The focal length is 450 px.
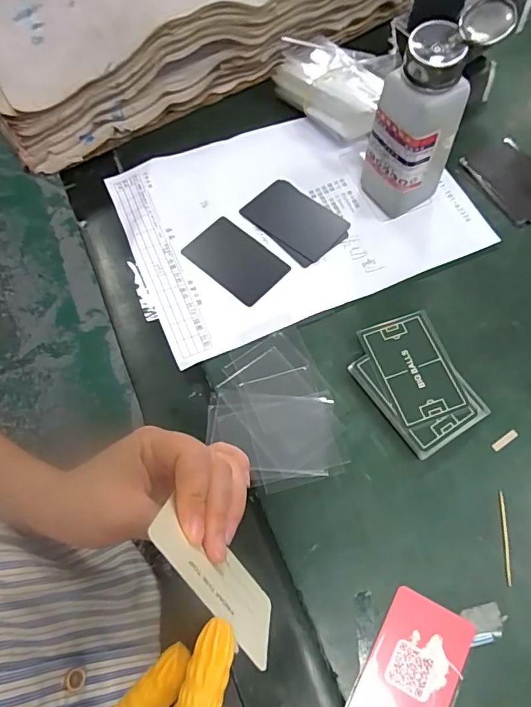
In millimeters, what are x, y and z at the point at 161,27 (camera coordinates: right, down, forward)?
(-83, -263, 406)

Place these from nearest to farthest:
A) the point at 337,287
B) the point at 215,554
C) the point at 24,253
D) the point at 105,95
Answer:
1. the point at 215,554
2. the point at 337,287
3. the point at 105,95
4. the point at 24,253

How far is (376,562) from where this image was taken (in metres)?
0.288

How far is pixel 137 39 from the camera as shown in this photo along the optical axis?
404mm

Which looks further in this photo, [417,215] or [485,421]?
[417,215]

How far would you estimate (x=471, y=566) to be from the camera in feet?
0.935

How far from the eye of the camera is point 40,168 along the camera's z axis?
441 mm

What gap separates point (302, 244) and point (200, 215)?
0.097 meters

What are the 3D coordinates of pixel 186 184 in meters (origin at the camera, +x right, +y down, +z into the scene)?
(-0.071, -0.151, 0.438)

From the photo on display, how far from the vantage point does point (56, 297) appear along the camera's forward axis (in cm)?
133.2

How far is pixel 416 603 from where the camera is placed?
276 mm

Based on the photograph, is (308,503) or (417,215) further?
(417,215)

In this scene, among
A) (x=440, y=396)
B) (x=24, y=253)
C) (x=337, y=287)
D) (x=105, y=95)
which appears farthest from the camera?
(x=24, y=253)

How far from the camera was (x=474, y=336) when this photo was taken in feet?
1.165

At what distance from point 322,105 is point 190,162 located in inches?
5.25

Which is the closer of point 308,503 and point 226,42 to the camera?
point 308,503

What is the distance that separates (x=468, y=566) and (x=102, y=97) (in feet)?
1.565

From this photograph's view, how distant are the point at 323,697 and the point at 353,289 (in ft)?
0.977

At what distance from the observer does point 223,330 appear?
37.3 centimetres

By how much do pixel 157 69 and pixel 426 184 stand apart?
0.842ft

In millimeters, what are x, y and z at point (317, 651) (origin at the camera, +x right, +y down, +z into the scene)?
(34, 195, 273)

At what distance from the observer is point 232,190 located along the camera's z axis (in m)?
0.434

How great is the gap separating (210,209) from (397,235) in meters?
0.169
